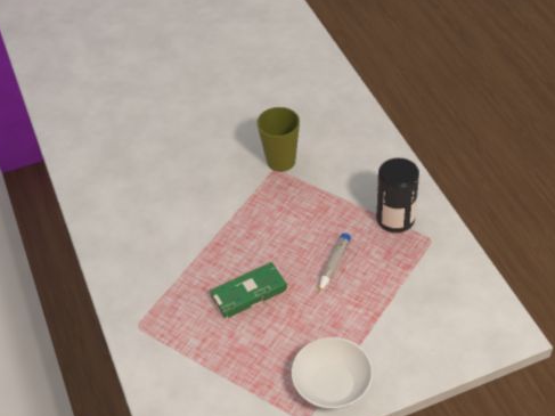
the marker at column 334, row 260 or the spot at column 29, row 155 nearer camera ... marker at column 334, row 260
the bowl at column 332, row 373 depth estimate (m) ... 1.4
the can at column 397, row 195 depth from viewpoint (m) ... 1.5
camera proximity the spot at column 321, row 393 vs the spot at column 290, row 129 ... spot at column 321, row 393
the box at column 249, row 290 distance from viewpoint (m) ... 1.5
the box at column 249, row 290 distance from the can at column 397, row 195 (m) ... 0.3
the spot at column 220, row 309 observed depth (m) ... 1.4
